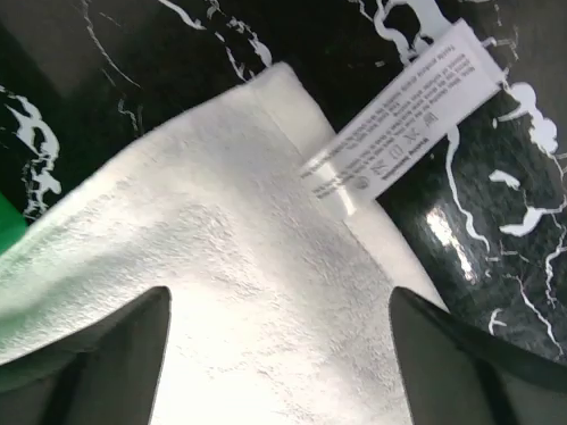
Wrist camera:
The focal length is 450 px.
- the spot at pixel (x=351, y=92) depth estimate (centimetres): 16.3
- camera-nearest of the spot at pixel (x=64, y=398) and the spot at pixel (x=380, y=59): spot at pixel (x=64, y=398)
- est. distance the spot at pixel (x=456, y=366) to the spot at pixel (x=380, y=85) (centimetres): 10.3
- viewer distance to the spot at pixel (x=456, y=366) (centimetres): 9.3
- the spot at pixel (x=417, y=22) range from camera (centimetres): 15.0
- the spot at pixel (x=441, y=47) distance to camera (centimetres): 15.0
- the spot at pixel (x=380, y=85) observed depth (centimetres): 16.0
- range the spot at pixel (x=380, y=59) to the spot at pixel (x=417, y=22) (centimetres): 1.6
